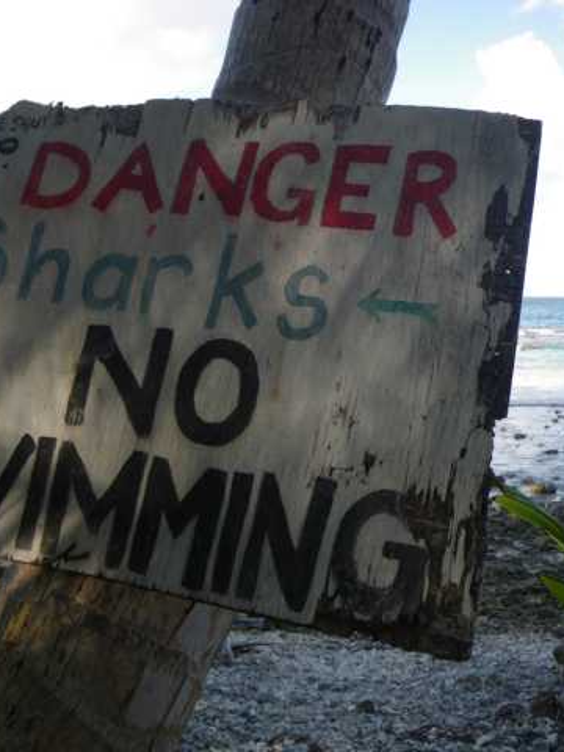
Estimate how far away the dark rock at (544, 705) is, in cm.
272.5
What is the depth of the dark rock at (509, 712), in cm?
275.0
